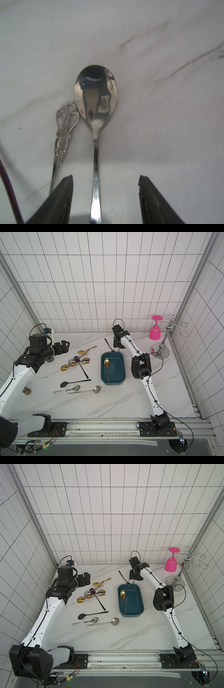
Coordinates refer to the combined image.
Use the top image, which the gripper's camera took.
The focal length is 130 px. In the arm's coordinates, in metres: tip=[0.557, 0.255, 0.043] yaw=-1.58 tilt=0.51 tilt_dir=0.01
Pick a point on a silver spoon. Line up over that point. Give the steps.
Silver spoon: at (96, 93)
Spot straight below the gripper: (106, 172)
Error right in the image ≈ -0.009 m
Error up in the image ≈ 0.065 m
Image right, in the arm's axes = (cos(yaw), sin(yaw)) = (cos(-1.58), sin(-1.58)) = (-0.009, -1.000)
Image up, in the arm's axes = (-sin(yaw), cos(yaw)) = (1.000, -0.009)
Move = error right * image right + error up * image up = -0.009 * (-0.009, -1.000) + 0.065 * (1.000, -0.009) = (0.065, 0.008) m
Target = tip + move = (0.557, 0.255) + (0.065, 0.008) = (0.622, 0.263) m
Length of the move = sqrt(0.065^2 + 0.008^2) = 0.065 m
Lined up before the move (within 0.02 m)? 0.065 >= 0.02, so no
